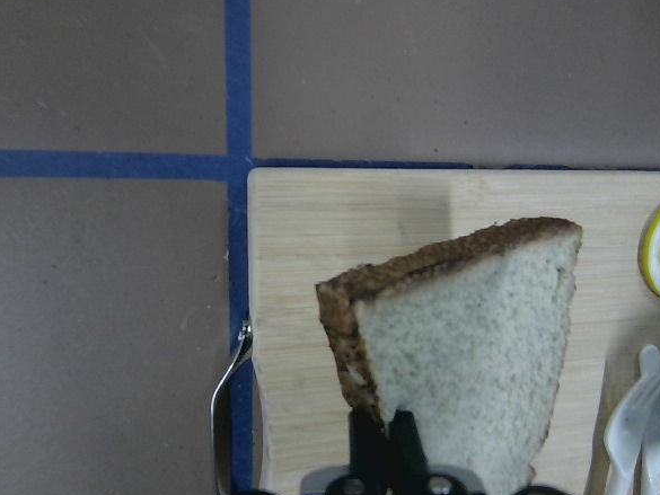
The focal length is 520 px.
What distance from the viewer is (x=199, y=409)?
0.233 meters

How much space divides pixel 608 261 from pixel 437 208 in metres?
0.096

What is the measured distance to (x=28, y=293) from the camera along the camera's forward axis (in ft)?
0.679

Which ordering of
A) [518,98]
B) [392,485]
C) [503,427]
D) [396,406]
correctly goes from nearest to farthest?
[392,485]
[396,406]
[503,427]
[518,98]

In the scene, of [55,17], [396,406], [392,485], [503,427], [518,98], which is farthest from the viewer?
[518,98]

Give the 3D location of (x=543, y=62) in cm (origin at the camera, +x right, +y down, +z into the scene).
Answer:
(9.9, -8.6, 24.2)

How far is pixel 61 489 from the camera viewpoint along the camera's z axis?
0.737 feet

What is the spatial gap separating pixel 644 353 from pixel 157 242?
24.2cm

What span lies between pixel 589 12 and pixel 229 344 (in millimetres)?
225

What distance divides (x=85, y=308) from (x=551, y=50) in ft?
0.767

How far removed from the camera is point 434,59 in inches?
9.02

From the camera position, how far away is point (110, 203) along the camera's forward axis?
0.682 feet

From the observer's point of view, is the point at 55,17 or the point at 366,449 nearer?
the point at 366,449

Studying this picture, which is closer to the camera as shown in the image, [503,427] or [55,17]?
[503,427]

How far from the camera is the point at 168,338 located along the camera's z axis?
0.734 ft

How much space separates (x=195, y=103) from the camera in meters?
0.209

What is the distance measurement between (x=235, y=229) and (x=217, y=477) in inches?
4.52

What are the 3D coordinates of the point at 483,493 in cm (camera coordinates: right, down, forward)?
(3.5, 5.6, 11.8)

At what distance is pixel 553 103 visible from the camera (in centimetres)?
24.7

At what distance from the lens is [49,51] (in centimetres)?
19.3

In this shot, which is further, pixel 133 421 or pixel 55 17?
pixel 133 421

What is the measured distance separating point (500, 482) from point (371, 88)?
15.9cm

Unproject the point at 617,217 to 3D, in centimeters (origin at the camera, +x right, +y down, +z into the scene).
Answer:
(13.8, -1.5, 24.9)
